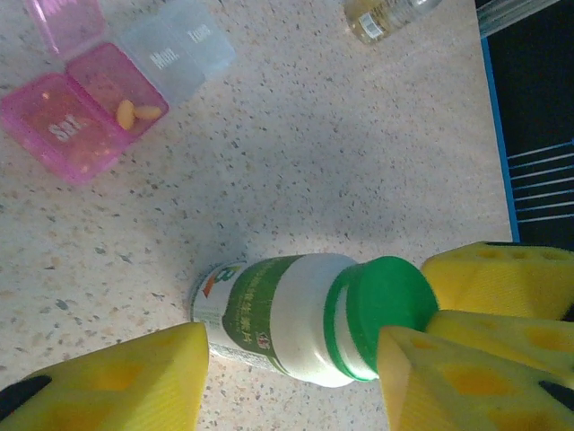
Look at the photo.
From the lens, point column 272, row 180 is about 9.1 inches away.
Measured from the camera, the closer of point column 535, row 290 and point column 406, row 408 is point column 406, row 408.
The range from the camera to point column 163, row 270 is 6.9 inches.
The picture puts point column 108, row 339 at a depth of 6.0 inches.
The distance separating point column 250, row 271 and point column 406, row 408 is roughly 3.7 inches.
